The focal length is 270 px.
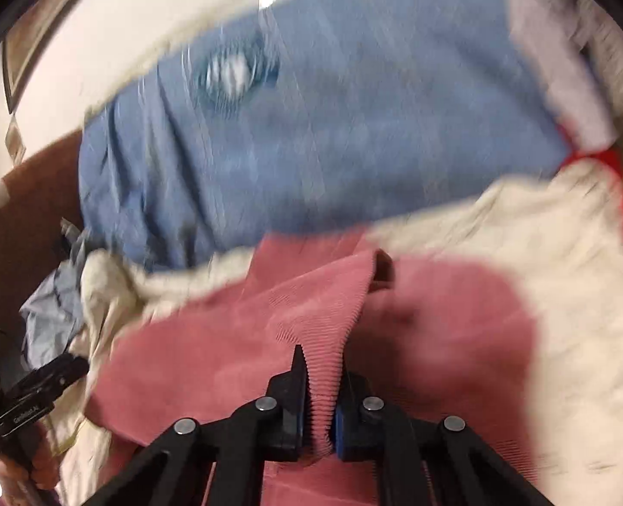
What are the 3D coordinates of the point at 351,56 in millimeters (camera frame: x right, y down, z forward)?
(51, -266, 279)

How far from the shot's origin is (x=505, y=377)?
11.1 centimetres

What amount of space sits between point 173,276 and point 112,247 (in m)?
0.190

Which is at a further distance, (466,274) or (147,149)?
(147,149)

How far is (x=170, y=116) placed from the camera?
35.8 cm

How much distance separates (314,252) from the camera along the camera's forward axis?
312 mm

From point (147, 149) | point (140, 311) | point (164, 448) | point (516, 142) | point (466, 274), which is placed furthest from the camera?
point (140, 311)

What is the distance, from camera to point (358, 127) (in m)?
0.311

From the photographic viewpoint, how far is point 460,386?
0.394 feet

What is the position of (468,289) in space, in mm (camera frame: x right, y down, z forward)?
(119, 25, 173)

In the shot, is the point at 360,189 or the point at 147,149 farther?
the point at 147,149

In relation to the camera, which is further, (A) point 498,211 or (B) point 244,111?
(B) point 244,111

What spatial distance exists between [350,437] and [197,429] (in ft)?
0.149

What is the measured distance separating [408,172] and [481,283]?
0.184 m

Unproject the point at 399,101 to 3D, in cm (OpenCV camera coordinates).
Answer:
(11.0, -19.7, 28.6)

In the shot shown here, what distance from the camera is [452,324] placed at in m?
0.157

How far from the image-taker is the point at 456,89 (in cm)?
25.6

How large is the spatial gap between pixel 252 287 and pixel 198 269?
0.187 metres

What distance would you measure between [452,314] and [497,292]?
44 millimetres

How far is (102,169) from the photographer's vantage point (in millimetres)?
419

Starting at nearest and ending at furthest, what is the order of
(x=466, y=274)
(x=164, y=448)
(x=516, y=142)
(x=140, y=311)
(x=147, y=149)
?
(x=164, y=448) < (x=466, y=274) < (x=516, y=142) < (x=147, y=149) < (x=140, y=311)

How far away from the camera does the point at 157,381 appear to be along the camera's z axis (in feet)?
0.512

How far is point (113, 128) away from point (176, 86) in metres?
0.188
